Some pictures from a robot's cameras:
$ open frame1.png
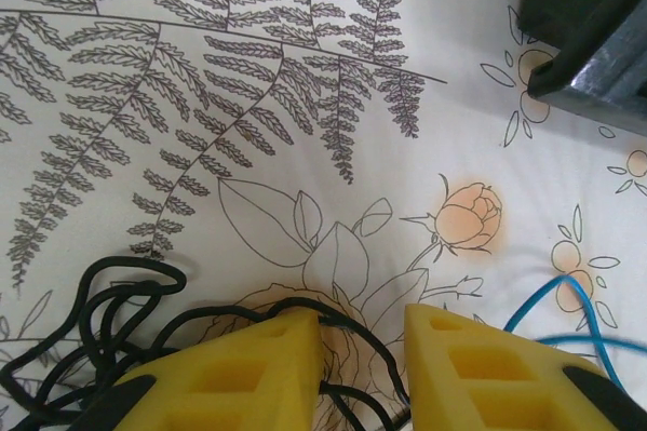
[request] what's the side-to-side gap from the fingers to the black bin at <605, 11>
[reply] 1.6 inches right
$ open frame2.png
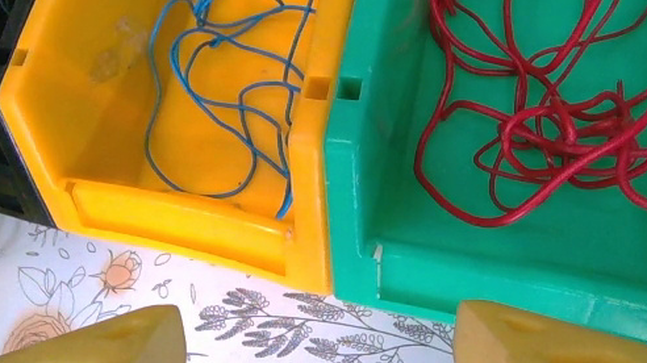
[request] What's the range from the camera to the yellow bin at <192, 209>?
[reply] approx. 7.1 inches
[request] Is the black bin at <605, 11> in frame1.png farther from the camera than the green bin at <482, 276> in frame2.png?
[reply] no
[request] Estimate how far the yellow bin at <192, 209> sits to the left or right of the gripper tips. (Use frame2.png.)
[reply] 1.7 inches left
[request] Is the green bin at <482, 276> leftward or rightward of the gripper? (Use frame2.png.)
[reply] right
